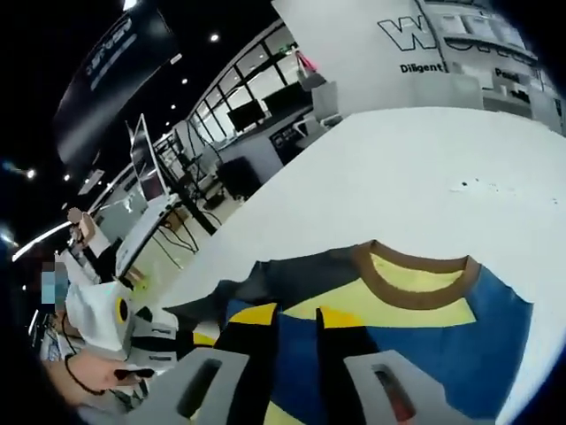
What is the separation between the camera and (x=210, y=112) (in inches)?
164.55

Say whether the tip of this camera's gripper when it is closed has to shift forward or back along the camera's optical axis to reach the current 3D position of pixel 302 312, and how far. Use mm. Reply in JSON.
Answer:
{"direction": "forward", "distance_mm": 62}

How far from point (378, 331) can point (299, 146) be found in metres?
1.937

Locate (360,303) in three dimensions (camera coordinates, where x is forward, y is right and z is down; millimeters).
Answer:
(169, 68, 84)

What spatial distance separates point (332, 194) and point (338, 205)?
0.041 meters

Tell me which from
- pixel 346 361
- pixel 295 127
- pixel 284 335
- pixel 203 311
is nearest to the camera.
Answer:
pixel 346 361

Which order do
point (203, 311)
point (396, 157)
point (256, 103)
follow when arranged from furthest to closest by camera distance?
point (256, 103)
point (396, 157)
point (203, 311)

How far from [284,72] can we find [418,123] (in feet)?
10.911

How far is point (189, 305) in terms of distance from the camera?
0.247 m

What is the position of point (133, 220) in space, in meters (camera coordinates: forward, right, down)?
(3.790, -4.424, -0.024)

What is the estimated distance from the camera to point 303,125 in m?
1.958

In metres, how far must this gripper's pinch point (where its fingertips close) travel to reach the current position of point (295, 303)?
0.086

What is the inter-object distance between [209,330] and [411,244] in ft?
0.978

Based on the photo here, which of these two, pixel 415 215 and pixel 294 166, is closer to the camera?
pixel 415 215

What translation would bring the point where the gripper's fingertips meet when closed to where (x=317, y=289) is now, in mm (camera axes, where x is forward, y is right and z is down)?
(77, 16, 24)

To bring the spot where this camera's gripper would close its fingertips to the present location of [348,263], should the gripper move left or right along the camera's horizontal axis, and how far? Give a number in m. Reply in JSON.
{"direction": "right", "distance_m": 0.055}

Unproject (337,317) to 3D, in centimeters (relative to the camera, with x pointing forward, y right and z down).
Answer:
(9.1, 2.4, 5.3)

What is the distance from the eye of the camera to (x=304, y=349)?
0.149 m

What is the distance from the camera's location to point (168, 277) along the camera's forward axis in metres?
1.887

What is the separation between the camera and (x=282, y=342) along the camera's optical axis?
0.162 m

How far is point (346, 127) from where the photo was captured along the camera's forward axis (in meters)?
0.659

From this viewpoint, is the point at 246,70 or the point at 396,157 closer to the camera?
the point at 396,157

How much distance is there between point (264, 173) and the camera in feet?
7.329

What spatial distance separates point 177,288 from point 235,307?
0.241 m

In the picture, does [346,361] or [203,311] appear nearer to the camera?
[346,361]

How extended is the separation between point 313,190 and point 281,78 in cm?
352.5

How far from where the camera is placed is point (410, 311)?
0.136m
